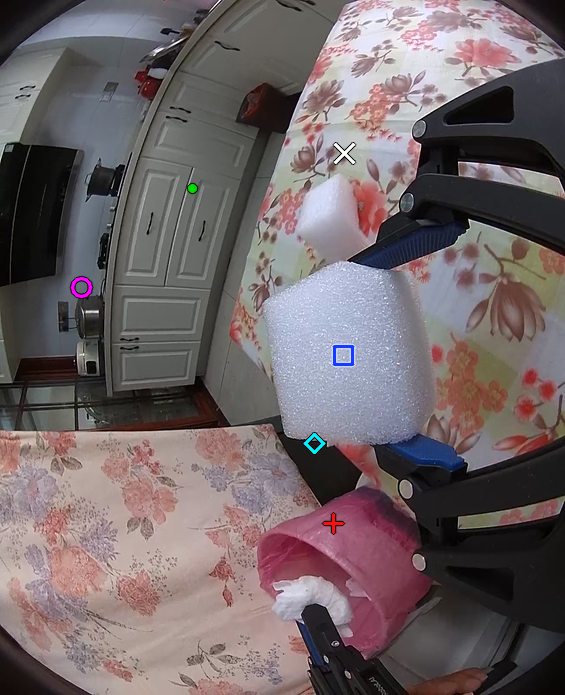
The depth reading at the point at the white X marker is 10.2 in.
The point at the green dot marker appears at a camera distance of 49.5 in.
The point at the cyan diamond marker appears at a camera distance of 29.3 in.
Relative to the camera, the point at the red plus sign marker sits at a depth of 9.7 in.
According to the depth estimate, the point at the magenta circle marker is 60.3 in from the camera.
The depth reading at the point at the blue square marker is 3.8 in.
